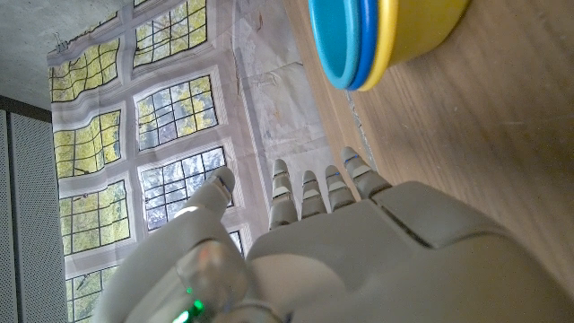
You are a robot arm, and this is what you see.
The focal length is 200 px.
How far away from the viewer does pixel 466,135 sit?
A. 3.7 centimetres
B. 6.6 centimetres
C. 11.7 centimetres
C
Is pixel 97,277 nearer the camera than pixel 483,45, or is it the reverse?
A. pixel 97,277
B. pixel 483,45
B
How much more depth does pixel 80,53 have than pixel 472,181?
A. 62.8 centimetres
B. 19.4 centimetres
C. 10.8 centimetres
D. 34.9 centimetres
A
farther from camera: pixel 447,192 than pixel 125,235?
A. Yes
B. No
B
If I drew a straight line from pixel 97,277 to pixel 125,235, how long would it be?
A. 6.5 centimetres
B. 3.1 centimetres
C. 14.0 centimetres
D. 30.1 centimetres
C
